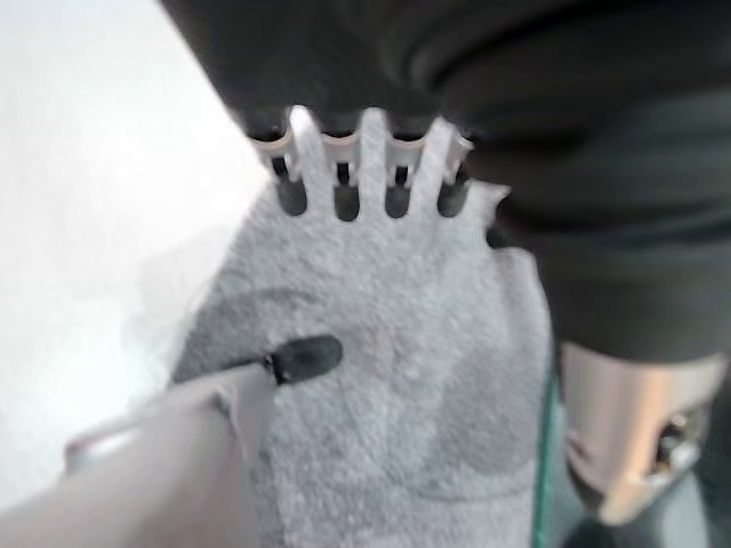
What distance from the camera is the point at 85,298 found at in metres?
0.572

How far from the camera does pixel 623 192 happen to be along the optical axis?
0.136 ft

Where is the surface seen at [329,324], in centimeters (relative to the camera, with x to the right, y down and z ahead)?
(-8.3, 5.1, 62.7)

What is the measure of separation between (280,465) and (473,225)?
0.557m

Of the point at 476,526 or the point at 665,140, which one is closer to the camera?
the point at 665,140

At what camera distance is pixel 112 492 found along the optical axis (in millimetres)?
164

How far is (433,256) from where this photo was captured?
0.684 m

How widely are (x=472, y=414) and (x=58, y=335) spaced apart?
2.306 ft

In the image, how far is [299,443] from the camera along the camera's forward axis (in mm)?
595

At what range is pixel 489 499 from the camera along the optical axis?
0.654 m

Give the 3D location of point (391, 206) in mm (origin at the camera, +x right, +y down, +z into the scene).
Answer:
(7, -42, 166)

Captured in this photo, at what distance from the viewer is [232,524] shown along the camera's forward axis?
215 mm

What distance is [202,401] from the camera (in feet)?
0.982

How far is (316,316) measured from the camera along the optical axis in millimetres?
624

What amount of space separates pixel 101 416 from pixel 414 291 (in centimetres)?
55.1

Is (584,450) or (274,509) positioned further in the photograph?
(274,509)

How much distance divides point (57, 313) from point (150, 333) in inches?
5.54

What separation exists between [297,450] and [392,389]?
18.7cm

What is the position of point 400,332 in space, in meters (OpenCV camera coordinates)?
(0.043, 0.068, 0.652)

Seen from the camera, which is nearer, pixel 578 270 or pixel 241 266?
pixel 578 270

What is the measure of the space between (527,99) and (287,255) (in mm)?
611
